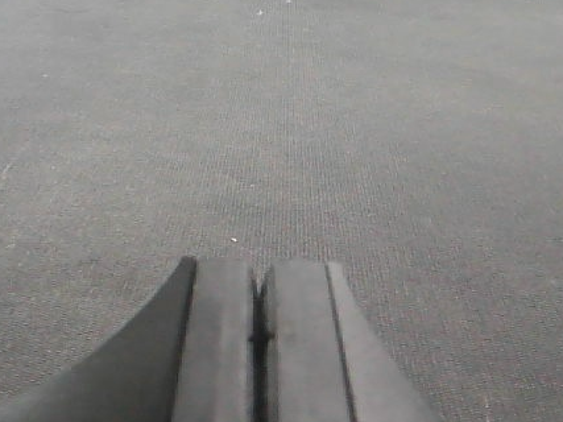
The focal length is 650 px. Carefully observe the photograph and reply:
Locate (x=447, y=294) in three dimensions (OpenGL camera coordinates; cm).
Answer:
(8.1, -4.0, -32.8)

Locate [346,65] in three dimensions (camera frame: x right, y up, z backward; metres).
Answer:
(0.060, 0.136, -0.605)

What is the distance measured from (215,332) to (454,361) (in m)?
0.218

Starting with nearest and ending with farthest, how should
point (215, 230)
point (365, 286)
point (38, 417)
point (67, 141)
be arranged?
point (38, 417)
point (365, 286)
point (215, 230)
point (67, 141)

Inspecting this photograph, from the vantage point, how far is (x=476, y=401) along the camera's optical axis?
271 millimetres

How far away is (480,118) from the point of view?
0.524m

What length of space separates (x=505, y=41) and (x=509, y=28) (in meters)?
0.055

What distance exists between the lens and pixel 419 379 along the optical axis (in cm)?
28.0

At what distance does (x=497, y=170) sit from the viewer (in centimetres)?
44.7

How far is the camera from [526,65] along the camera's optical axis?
647mm

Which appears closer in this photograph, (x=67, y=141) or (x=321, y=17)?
(x=67, y=141)

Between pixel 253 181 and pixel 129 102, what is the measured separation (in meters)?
0.149

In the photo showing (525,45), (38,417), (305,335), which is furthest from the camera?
(525,45)

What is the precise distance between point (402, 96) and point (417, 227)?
20.3 centimetres

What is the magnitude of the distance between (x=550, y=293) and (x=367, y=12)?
20.32 inches

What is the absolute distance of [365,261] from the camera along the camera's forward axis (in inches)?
13.60

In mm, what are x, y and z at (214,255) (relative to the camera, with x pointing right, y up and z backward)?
(-36, -23, -348)

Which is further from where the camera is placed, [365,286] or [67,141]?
[67,141]

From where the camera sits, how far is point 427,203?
15.83 inches

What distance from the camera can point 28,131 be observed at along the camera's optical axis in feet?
1.451

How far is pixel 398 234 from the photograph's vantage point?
370 millimetres

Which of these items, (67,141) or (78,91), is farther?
(78,91)

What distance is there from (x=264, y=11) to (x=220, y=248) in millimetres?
473
